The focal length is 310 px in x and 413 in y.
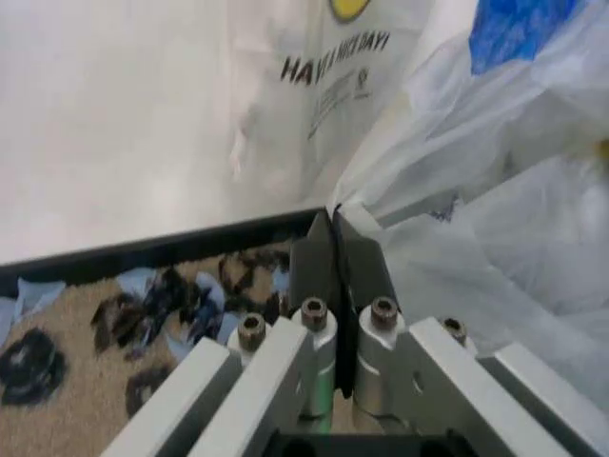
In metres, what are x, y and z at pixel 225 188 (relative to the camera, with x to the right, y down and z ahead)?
(-0.112, -0.044, 0.449)

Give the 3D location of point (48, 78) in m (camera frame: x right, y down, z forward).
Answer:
(-0.252, -0.112, 0.303)

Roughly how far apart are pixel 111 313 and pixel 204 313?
0.12 metres

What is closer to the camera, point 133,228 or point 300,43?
point 300,43

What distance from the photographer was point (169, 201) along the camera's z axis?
0.42m

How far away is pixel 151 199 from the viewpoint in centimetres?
41.1

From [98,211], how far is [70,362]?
5.83 inches

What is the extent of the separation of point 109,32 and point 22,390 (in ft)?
1.08

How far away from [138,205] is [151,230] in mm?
40

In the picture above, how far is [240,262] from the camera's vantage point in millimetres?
515

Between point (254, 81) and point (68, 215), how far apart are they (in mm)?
278

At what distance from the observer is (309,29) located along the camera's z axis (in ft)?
0.82

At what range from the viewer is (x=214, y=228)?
48.5 cm

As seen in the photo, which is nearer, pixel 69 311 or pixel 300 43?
pixel 300 43

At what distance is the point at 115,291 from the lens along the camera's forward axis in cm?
44.3

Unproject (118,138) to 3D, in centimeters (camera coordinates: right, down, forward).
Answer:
(-21.2, -7.8, 35.3)

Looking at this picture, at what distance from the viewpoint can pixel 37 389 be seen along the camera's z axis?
37.0 cm

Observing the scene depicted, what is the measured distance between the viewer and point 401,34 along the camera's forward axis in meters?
0.37

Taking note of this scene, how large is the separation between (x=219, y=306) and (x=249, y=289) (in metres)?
0.06

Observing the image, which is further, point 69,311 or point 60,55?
point 69,311

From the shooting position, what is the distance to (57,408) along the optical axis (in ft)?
1.20
